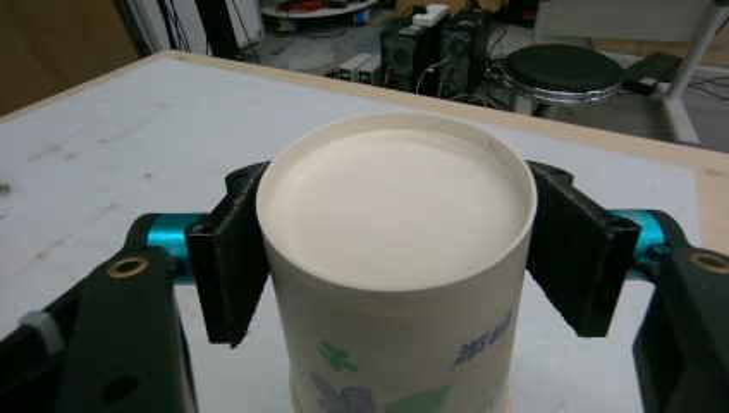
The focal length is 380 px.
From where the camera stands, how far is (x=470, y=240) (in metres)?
0.075

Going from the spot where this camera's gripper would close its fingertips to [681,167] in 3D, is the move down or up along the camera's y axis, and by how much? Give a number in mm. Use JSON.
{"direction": "up", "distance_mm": 43}

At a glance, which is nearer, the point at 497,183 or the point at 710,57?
the point at 497,183

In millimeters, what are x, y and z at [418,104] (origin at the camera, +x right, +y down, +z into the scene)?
(70, -131, 482)

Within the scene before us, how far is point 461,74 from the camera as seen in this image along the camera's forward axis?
1732mm

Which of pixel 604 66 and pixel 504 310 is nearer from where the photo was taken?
pixel 504 310

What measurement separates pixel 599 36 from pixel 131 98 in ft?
5.881

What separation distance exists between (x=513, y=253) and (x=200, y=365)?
23.4 centimetres

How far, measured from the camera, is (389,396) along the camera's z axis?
8.2 centimetres

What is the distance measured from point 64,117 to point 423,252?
633 mm

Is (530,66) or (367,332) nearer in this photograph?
(367,332)

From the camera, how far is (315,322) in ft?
0.250

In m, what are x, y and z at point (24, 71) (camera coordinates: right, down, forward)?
(-1.376, -0.544, 1.506)

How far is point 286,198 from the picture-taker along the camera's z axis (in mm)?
87

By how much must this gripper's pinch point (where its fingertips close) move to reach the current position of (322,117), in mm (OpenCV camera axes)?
(-62, -116, 355)

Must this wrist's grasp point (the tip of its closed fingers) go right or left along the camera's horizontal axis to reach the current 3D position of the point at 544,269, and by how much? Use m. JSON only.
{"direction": "right", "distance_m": 0.035}

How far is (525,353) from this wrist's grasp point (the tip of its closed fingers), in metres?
0.173

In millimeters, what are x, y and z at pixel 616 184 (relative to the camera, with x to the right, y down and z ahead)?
(231, -19, 340)

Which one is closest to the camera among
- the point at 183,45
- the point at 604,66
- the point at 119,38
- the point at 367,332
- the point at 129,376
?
the point at 129,376

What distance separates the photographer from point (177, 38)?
1245mm

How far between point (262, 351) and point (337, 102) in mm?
342

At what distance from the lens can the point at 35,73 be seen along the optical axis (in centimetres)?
153.2

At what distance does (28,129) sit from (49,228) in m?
0.250

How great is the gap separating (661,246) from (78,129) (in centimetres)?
61.2

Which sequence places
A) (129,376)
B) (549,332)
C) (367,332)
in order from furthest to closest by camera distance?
(549,332), (367,332), (129,376)

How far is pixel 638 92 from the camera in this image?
5.887 feet

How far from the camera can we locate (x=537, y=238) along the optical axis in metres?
0.093
